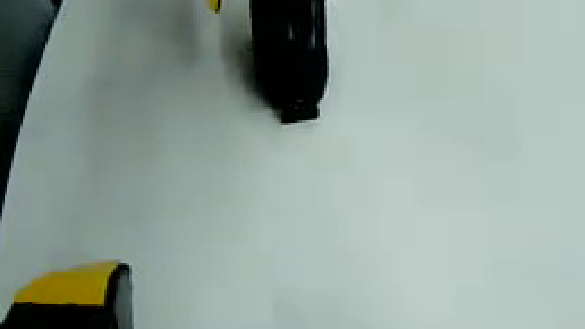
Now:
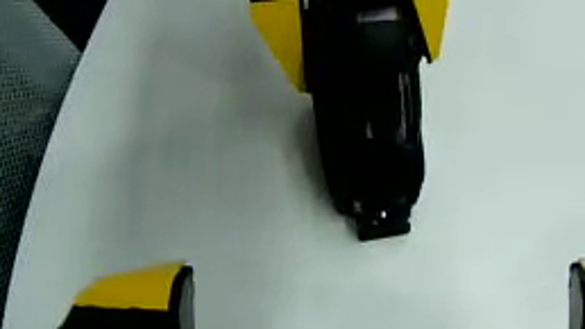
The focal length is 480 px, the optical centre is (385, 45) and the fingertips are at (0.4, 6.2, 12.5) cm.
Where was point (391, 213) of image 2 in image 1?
[305, 101]
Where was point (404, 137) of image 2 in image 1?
[314, 47]
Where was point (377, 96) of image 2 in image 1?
[297, 14]
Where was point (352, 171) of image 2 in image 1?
[277, 67]
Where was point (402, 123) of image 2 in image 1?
[313, 36]
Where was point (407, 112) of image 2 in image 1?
[316, 31]
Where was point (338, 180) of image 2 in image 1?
[266, 75]
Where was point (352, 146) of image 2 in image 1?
[277, 48]
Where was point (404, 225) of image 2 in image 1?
[314, 111]
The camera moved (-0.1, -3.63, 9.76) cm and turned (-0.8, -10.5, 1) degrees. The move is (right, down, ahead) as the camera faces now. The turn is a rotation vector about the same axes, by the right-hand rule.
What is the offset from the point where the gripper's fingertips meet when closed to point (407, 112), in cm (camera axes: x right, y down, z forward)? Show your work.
Same point in image 1: (316, 31)
Lens distortion: small
Corrected for the turn = (316, 31) rotated by (0.8, 10.5, -1) degrees = (404, 25)
Parallax in y = 25 − 112 = -87 px
Pixels from centre = 25 − 45 = -20 px
Depth = (focal length × move down − pixels from centre × move ahead) / parallax = (480 × (-3.63) − (-20) × 9.76) / (-87) = (-1742.4 − (-195.2)) / (-87) = -1547.2 / (-87) = 17.8 cm
Right of the camera = (x − centre x) × depth / focal length = (407 − 385) × 17.8 / 480 = 0.8 cm
Down from the camera = (y − centre y) × depth / focal length = (112 − 45) × 17.8 / 480 = 2.5 cm
From the fingertips = (right, down, depth) − fingertips = (0.8, 2.5, 17.8) − (0.4, 6.2, 12.5) = (0.4, -3.7, 5.3) cm
Would closing now pinch that exact spot? no
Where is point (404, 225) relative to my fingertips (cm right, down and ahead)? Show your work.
Same point in image 1: (314, 111)
Lens distortion: small
Corrected for the turn = (314, 111) rotated by (0.8, 10.5, -1) degrees = (404, 104)
Parallax in y = 104 − 225 = -121 px
Pixels from centre = 104 − 45 = 59 px
Depth = (focal length × move down − pixels from centre × move ahead) / parallax = (480 × (-3.63) − 59 × 9.76) / (-121) = (-1742.4 − 575.84) / (-121) = -2318.24 / (-121) = 19.2 cm
Right of the camera ≈ 0.8 cm
Down from the camera ≈ 7.6 cm
From the fingertips = (right, down, depth) − fingertips = (0.8, 7.6, 19.2) − (0.4, 6.2, 12.5) = (0.4, 1.4, 6.7) cm
Would closing now pinch that exact spot? no
